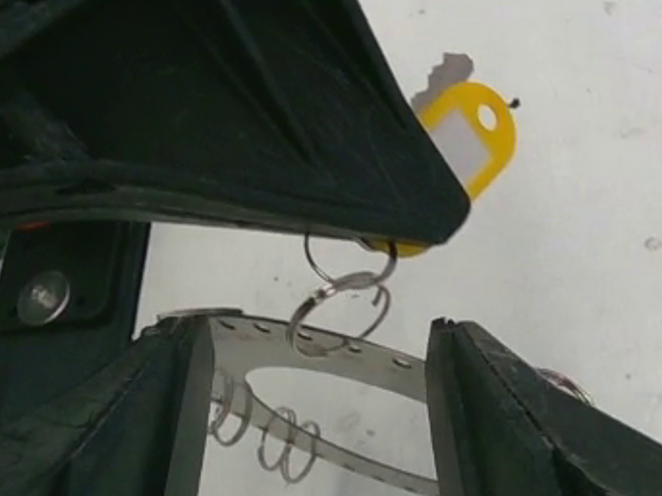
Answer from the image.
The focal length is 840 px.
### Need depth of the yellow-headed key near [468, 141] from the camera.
0.182 meters

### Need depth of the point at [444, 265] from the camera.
0.368 meters

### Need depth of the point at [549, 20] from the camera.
0.419 meters

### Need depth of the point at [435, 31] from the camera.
0.440 meters

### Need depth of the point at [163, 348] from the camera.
0.123 meters

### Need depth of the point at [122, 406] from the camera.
0.098 meters

